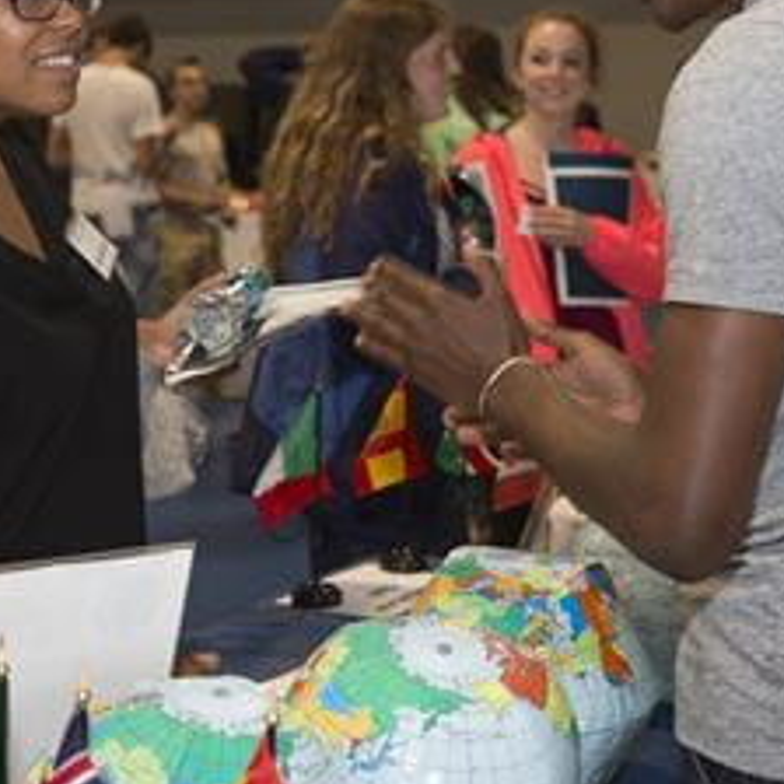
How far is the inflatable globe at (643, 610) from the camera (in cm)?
150.9
